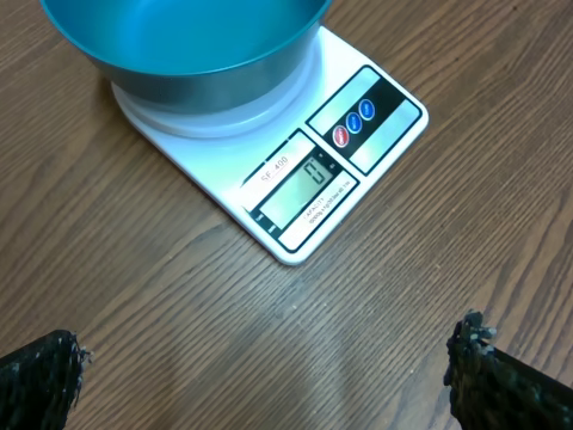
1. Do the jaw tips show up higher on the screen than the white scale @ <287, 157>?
No
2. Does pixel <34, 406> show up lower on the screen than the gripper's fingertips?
Yes
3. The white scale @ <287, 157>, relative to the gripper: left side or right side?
Right
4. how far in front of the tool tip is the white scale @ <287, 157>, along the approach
17.8 centimetres
